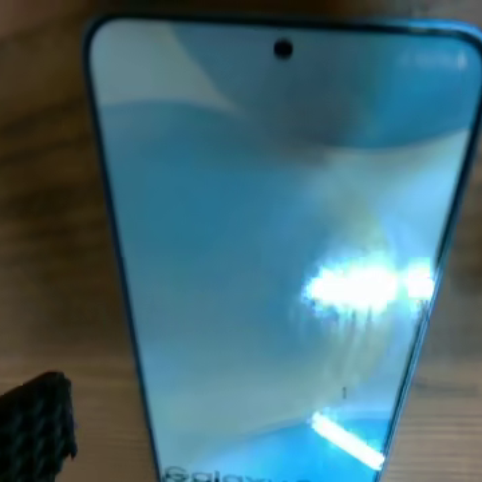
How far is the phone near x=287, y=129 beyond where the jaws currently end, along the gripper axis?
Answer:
about 1.5 cm
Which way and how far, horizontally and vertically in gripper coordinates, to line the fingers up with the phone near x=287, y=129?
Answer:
right 0.2 cm and up 5.5 cm
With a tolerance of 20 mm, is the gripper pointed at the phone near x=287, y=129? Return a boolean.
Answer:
false
